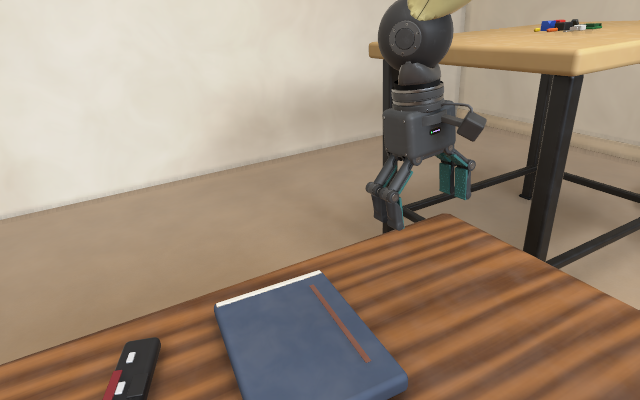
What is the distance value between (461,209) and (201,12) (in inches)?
68.91

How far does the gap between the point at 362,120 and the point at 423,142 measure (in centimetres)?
252.4

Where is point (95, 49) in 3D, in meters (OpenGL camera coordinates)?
(-1.156, 0.775, -2.039)

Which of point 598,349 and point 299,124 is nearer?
point 598,349

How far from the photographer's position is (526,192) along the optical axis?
191.0cm

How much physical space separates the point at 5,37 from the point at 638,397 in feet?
8.279

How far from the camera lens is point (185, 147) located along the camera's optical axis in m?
2.420

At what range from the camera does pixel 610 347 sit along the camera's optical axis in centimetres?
53.0

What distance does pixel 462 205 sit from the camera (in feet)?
6.244

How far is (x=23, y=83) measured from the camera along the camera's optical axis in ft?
6.402

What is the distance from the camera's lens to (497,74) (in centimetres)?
293.2

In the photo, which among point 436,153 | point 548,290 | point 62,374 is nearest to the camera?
point 436,153

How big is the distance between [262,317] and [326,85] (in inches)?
92.05

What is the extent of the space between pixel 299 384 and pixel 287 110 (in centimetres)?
232.8

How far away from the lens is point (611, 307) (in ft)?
1.961

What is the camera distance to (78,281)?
1532mm

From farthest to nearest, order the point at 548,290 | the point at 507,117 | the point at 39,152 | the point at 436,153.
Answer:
the point at 507,117
the point at 39,152
the point at 548,290
the point at 436,153

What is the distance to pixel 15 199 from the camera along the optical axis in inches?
82.83

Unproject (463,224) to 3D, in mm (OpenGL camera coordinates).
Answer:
(310, -53, -854)

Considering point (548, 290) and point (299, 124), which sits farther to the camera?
point (299, 124)

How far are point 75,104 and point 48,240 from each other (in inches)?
28.65

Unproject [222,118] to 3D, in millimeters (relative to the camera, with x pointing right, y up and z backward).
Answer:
(-607, 507, -2464)

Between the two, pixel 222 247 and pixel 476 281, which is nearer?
pixel 476 281
